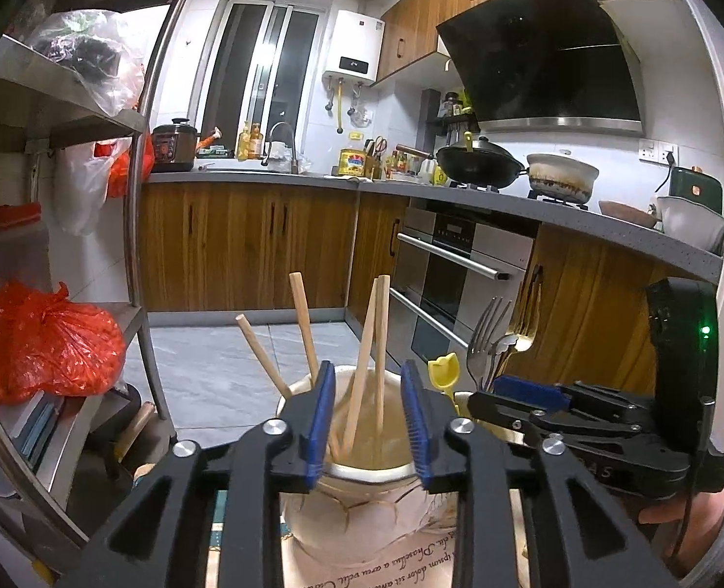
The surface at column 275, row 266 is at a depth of one thousand four hundred sixty-one millimetres.
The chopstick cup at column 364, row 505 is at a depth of one hundred nine millimetres.
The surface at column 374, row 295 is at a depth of one hundred seventy-one millimetres.
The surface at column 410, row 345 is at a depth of one thousand eighty-seven millimetres.
